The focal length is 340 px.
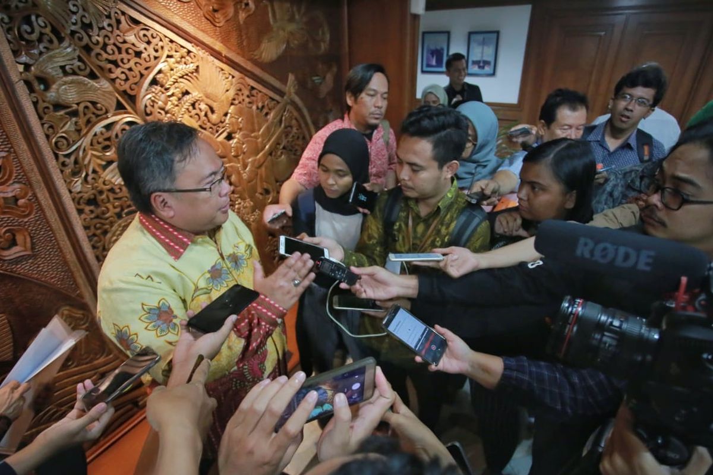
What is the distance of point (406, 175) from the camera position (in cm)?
124

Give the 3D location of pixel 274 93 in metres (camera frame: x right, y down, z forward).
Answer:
(-0.48, -0.84, 2.01)

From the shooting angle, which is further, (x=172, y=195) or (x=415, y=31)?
(x=415, y=31)

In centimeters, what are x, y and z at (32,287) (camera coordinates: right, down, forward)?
(-118, 18, 126)

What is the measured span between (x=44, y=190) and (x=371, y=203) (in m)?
1.20

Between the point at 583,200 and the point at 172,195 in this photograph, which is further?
the point at 583,200

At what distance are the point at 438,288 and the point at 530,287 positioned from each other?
0.28m

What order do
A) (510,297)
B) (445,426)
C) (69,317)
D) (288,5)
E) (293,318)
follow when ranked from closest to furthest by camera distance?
(510,297)
(69,317)
(445,426)
(288,5)
(293,318)

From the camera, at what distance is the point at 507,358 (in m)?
0.93

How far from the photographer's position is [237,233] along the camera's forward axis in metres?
1.19

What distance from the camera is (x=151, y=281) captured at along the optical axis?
0.89 m

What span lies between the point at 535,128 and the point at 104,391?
256 centimetres

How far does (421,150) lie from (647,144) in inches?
58.2

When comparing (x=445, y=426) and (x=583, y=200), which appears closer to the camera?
(x=583, y=200)

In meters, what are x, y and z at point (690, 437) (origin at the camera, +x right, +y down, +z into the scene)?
(0.50, 0.30, 0.52)

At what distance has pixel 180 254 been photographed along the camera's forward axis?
95 cm

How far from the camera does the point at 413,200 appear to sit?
50.9 inches

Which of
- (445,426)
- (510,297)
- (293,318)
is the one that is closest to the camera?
(510,297)

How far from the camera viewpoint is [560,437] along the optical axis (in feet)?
3.31

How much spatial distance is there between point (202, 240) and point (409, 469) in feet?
2.73

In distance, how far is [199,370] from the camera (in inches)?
28.1

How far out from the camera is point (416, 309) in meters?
1.19

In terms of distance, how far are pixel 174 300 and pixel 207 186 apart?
32 centimetres
